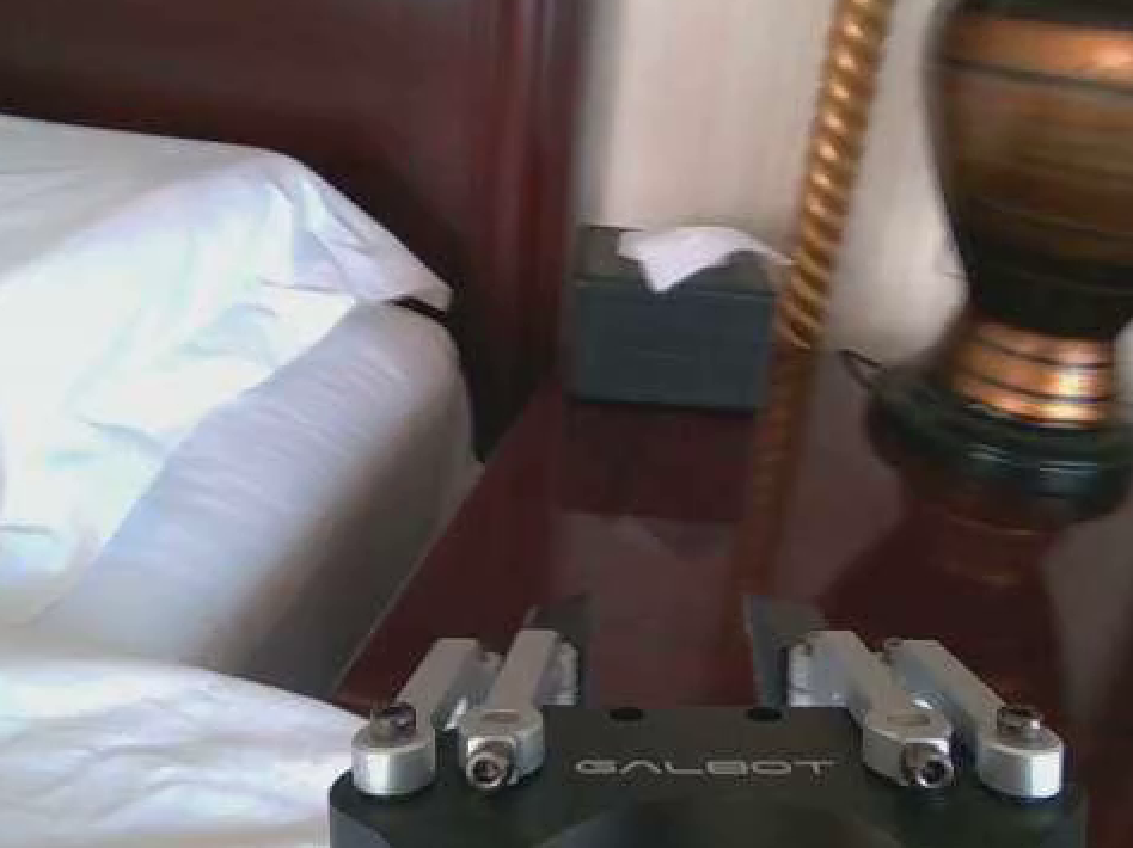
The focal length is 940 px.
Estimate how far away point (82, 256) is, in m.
0.490
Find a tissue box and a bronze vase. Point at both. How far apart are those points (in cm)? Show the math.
Tissue box: at (689, 345), depth ≈ 59.4 cm
Bronze vase: at (1129, 82), depth ≈ 43.6 cm
Gap in the image plane ≈ 22.6 cm
Depth gap = 59.4 − 43.6 = 15.8 cm
Straight-line distance = √(gap in the image plane² + depth gap²) = √(22.6² + 15.8²) = 27.6 cm
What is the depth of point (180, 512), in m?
0.464
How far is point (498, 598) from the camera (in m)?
0.430
